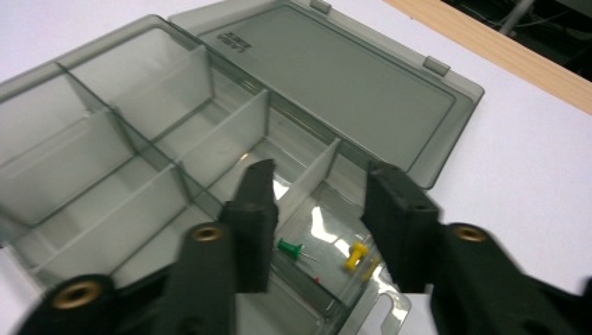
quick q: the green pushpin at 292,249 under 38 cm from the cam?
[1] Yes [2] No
1
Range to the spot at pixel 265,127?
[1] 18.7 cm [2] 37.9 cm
1
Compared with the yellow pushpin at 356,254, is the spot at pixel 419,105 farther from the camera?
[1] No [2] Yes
2
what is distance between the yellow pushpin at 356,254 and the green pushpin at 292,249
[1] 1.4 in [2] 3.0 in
1
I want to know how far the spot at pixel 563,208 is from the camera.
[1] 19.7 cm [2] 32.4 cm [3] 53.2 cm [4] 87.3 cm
1
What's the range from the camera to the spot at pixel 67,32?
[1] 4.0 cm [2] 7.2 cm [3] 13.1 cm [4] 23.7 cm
4
